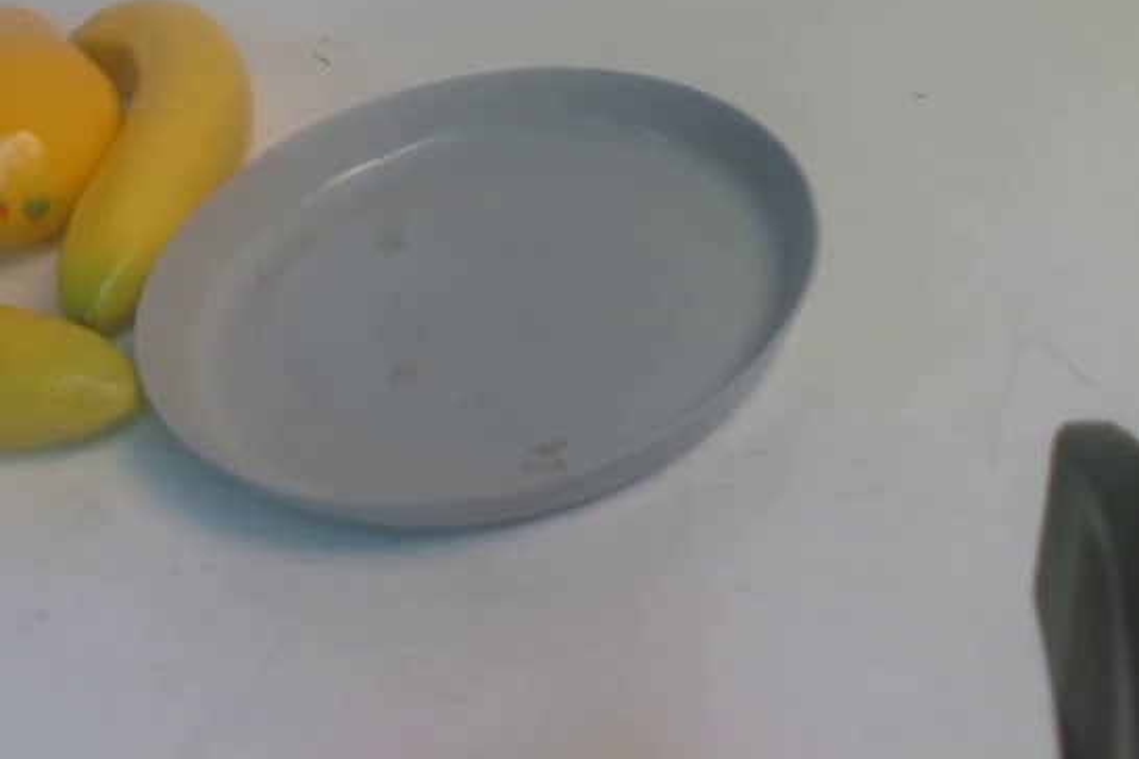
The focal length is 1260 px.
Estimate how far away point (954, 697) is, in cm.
25.4
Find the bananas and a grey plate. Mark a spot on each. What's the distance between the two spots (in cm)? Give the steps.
Bananas: pixel (159, 153), depth: about 38.6 cm
Grey plate: pixel (795, 240), depth: about 36.3 cm
Offset across the image: about 19.3 cm
Depth offset = 38.6 - 36.3 = 2.3 cm
Total distance = sqrt(offset across the image^2 + depth offset^2) = sqrt(19.3^2 + 2.3^2) = 19.4 cm
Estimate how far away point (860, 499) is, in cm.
29.5
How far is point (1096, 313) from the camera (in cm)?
33.5
